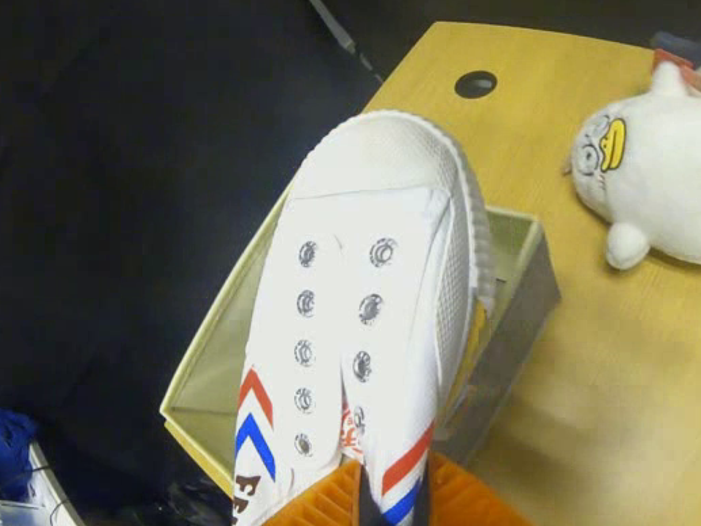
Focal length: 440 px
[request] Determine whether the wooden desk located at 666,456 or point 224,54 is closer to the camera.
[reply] wooden desk located at 666,456
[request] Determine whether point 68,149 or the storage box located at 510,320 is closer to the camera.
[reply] storage box located at 510,320
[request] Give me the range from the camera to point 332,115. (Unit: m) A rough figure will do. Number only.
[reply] 1.00
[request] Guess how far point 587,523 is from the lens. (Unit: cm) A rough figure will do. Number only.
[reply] 26
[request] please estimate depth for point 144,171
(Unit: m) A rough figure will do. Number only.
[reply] 0.78
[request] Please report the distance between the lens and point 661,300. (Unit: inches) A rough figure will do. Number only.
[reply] 12
